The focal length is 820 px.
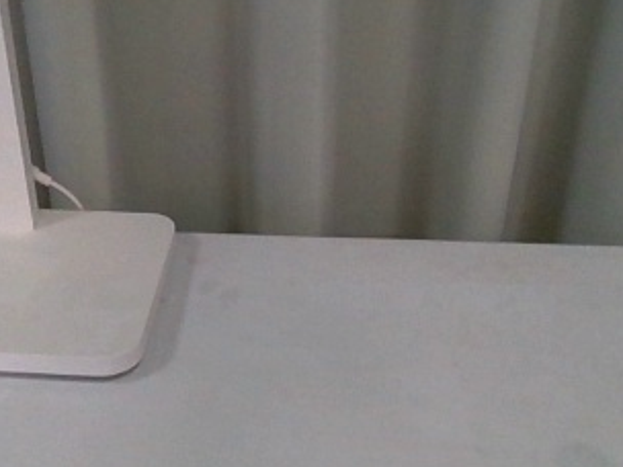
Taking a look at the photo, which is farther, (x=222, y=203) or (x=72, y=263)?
(x=222, y=203)

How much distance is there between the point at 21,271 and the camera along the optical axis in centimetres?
47.4

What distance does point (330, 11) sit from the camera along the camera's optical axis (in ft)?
1.762

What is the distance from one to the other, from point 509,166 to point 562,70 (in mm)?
72

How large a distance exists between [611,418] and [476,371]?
0.221 ft

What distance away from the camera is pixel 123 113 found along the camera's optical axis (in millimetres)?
579

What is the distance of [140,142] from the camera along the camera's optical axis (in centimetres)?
59.4

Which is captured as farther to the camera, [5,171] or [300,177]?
[300,177]

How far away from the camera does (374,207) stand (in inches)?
24.63

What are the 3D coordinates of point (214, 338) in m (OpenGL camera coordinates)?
(-0.054, -0.058, -0.446)

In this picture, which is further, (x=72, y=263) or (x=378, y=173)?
(x=378, y=173)

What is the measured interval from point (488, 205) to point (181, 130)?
0.226 m

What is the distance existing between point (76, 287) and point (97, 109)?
152mm

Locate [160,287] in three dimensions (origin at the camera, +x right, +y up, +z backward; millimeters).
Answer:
(-90, -33, -481)

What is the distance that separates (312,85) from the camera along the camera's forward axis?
1.822 feet

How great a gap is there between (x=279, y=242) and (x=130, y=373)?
0.549 ft

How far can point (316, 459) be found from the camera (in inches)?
14.58

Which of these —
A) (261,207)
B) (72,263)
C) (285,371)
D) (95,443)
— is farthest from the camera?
(261,207)

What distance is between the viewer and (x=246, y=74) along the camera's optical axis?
571 millimetres

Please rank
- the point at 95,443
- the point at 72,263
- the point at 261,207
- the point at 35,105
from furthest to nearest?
the point at 261,207 > the point at 35,105 > the point at 72,263 > the point at 95,443

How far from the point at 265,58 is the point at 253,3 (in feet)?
0.120

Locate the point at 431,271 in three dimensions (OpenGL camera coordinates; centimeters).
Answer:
(7.4, -2.4, -52.7)

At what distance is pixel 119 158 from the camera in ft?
1.933
